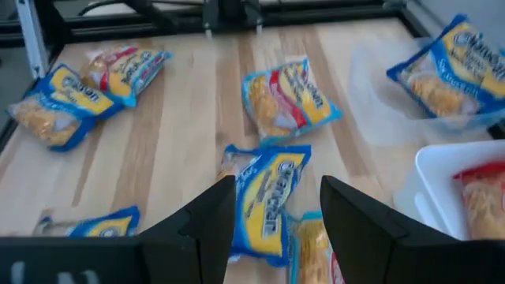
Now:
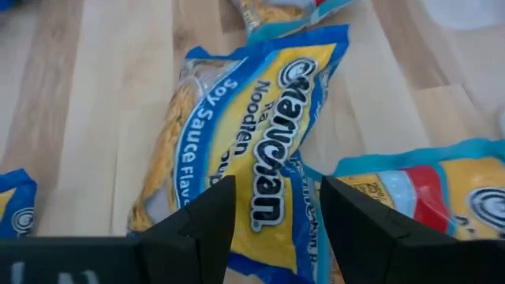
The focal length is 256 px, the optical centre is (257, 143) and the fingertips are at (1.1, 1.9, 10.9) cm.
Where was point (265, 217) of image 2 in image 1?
[269, 229]
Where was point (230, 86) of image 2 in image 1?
[253, 171]
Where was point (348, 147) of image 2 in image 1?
[311, 206]
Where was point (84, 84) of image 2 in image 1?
[162, 159]
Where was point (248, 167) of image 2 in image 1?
[263, 208]
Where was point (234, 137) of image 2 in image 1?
[255, 195]
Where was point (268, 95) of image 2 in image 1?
[272, 177]
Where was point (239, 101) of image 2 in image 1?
[257, 179]
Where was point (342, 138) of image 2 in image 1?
[308, 200]
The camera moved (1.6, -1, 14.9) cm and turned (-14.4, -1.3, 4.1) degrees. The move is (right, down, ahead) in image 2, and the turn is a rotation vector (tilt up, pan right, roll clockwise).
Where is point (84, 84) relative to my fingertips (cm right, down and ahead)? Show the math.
Same point in image 1: (162, 159)
Lens distortion: small
With the camera's turn undone = (162, 159) rotated by (14.4, 1.3, -4.1) degrees = (166, 101)
Parallax in x = 166 - 84 = 82 px
Pixels from centre = 166 - 257 = -91 px
Depth = (focal length · move right - pixels from centre · move ahead) / parallax = (256 · 1.6 - (-91) · 14.9) / 82 = (409.6 - (-1355.9)) / 82 = 1765.5 / 82 = 21.5 cm
Right of the camera ≈ -14.8 cm
Down from the camera ≈ -5.0 cm
Offset = (right, down, depth) - fingertips = (-14.8, -5.0, 21.5) - (1.1, 1.9, 10.9) = (-15.9, -6.9, 10.6) cm
Between the fingers? no
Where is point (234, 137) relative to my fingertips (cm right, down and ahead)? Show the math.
Same point in image 1: (255, 195)
Lens distortion: small
With the camera's turn undone = (255, 195) rotated by (14.4, 1.3, -4.1) degrees = (262, 130)
Parallax in x = 262 - 234 = 28 px
Pixels from centre = 262 - 257 = 5 px
Depth = (focal length · move right - pixels from centre · move ahead) / parallax = (256 · 1.6 - 5 · 14.9) / 28 = (409.6 - 74.5) / 28 = 335.1 / 28 = 12.0 cm
Right of the camera = (x - centre x) · depth / focal length = (234 - 257) · 12.0 / 256 = -1.1 cm
Down from the camera = (y - centre y) · depth / focal length = (137 - 143) · 12.0 / 256 = -0.3 cm
Offset = (right, down, depth) - fingertips = (-1.1, -0.3, 12.0) - (1.1, 1.9, 10.9) = (-2.2, -2.2, 1.1) cm
Between the fingers? no
